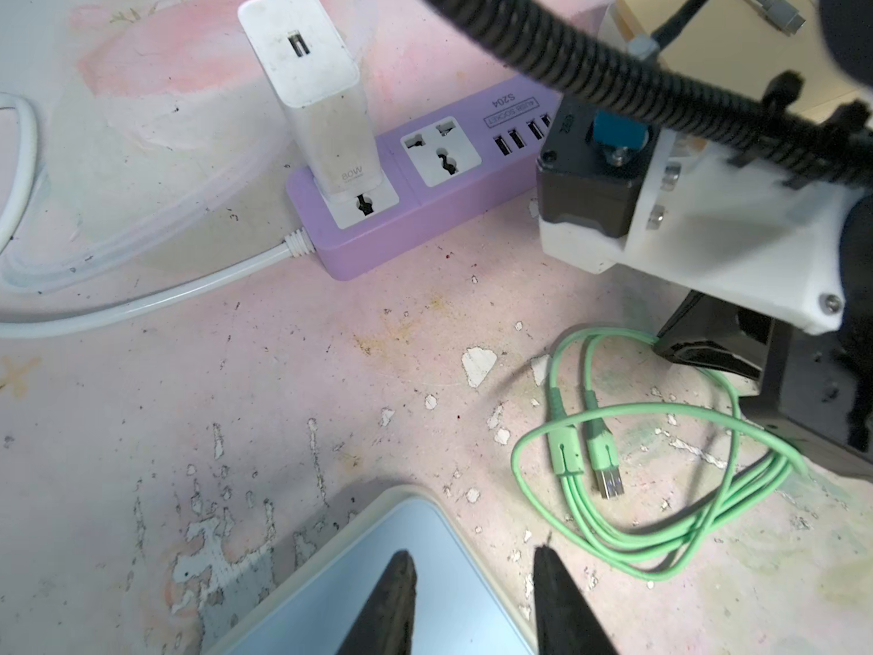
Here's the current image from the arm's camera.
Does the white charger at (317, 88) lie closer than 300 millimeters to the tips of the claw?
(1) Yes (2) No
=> (1) Yes
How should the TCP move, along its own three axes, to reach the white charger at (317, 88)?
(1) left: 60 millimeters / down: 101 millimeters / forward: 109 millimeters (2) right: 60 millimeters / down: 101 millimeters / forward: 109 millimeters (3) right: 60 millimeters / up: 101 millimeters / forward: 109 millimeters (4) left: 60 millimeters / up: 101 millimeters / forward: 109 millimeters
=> (4) left: 60 millimeters / up: 101 millimeters / forward: 109 millimeters
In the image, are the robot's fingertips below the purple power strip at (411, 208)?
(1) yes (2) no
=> (1) yes
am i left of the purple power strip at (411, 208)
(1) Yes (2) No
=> (2) No
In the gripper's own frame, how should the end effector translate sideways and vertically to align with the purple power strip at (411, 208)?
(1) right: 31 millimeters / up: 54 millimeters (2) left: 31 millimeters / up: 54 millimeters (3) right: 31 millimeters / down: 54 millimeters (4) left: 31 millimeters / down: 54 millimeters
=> (2) left: 31 millimeters / up: 54 millimeters
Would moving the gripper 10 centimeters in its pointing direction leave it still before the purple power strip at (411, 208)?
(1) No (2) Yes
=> (2) Yes
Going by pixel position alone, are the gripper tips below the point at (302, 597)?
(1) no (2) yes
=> (1) no
